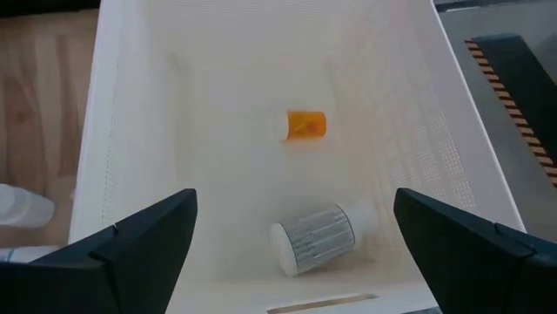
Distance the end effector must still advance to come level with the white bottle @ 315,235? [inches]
6.7 in
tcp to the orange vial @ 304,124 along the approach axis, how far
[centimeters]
30.4 cm
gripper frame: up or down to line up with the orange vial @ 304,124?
down
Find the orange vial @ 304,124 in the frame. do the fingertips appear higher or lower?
lower
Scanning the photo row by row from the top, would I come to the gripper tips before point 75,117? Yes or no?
no
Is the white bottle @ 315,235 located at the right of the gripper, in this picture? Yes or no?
yes
